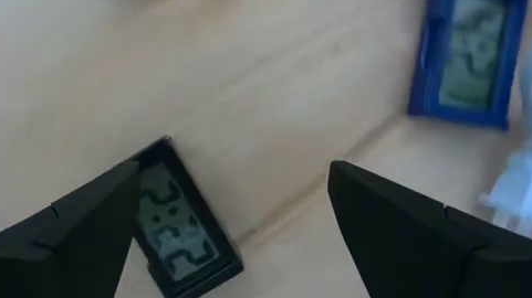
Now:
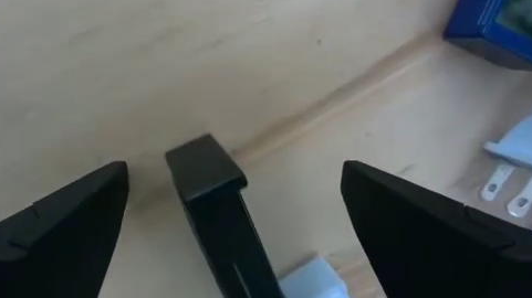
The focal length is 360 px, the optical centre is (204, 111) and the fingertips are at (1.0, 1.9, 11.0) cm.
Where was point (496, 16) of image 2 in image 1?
[437, 97]
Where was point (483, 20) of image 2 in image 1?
[427, 102]
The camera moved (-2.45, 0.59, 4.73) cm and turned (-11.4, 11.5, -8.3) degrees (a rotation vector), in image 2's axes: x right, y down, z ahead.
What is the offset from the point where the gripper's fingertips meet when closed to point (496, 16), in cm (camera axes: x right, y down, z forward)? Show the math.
Same point in image 1: (437, 97)
Lens distortion: small
Corrected for the turn = (437, 97) rotated by (11.4, -11.5, 8.3) degrees = (353, 55)
Disparity in x = 353 - 496 = -143 px
Pixels from centre = 353 - 204 = 149 px
Depth = (focal length * move right - pixels from centre * move ahead) / disparity = (360 * (-2.45) - 149 * 4.73) / (-143) = (-882 - 704.77) / (-143) = -1586.77 / (-143) = 11.1 cm
Right of the camera = (x - centre x) * depth / focal length = (496 - 204) * 11.1 / 360 = 9.0 cm
Down from the camera = (y - centre y) * depth / focal length = (16 - 111) * 11.1 / 360 = -2.9 cm
Offset = (right, down, depth) - fingertips = (9.0, -2.9, 11.1) - (1.0, 1.9, 11.0) = (8.0, -4.8, 0.1) cm
Is that point where the fingertips would close? no
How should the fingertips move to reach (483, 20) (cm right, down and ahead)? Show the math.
Same point in image 1: (427, 102)
Lens distortion: small
Corrected for the turn = (427, 102) rotated by (11.4, -11.5, 8.3) degrees = (344, 59)
Disparity in x = 344 - 483 = -139 px
Pixels from centre = 344 - 204 = 140 px
Depth = (focal length * move right - pixels from centre * move ahead) / disparity = (360 * (-2.45) - 140 * 4.73) / (-139) = (-882 - 662.2) / (-139) = -1544.2 / (-139) = 11.1 cm
Right of the camera = (x - centre x) * depth / focal length = (483 - 204) * 11.1 / 360 = 8.6 cm
Down from the camera = (y - centre y) * depth / focal length = (20 - 111) * 11.1 / 360 = -2.8 cm
Offset = (right, down, depth) - fingertips = (8.6, -2.8, 11.1) - (1.0, 1.9, 11.0) = (7.6, -4.7, 0.1) cm
Is that point where the fingertips would close? no
